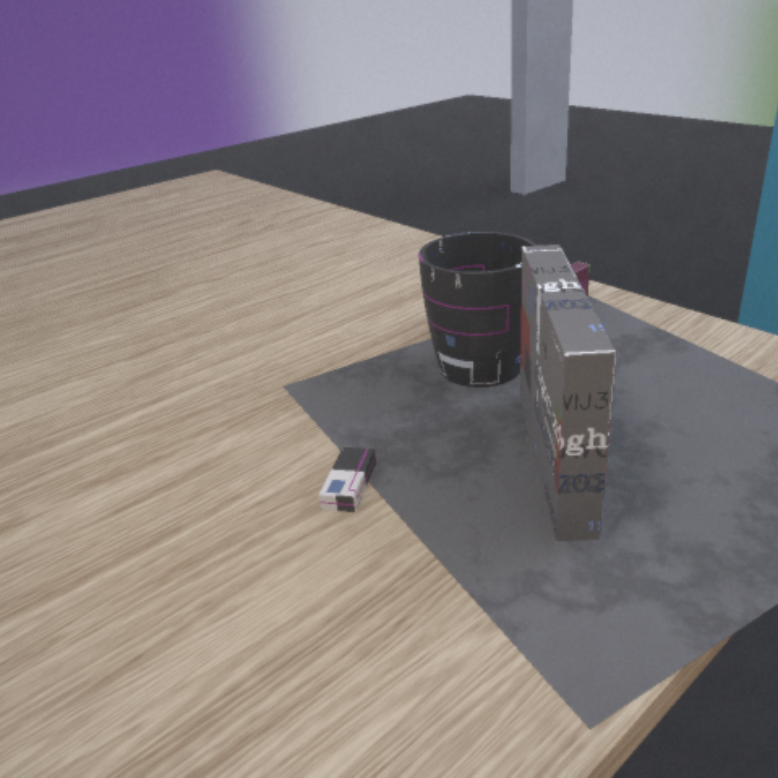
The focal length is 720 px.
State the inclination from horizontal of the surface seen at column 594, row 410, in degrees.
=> 90 degrees
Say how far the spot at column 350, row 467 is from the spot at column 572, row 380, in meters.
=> 0.178 m
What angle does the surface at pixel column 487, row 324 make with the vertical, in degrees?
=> 6 degrees
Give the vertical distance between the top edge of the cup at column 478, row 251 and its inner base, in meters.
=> 0.099 m
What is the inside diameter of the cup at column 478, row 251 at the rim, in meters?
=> 0.087 m
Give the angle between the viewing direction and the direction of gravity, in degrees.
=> 60 degrees
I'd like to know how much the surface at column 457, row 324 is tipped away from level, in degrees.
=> 84 degrees
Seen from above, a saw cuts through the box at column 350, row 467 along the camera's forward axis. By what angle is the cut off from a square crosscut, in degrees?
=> 76 degrees
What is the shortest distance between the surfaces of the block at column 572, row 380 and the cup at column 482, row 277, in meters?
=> 0.016 m
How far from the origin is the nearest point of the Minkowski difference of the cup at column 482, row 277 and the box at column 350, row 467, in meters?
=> 0.118 m
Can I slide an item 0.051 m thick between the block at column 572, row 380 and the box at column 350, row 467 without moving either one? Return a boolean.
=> true
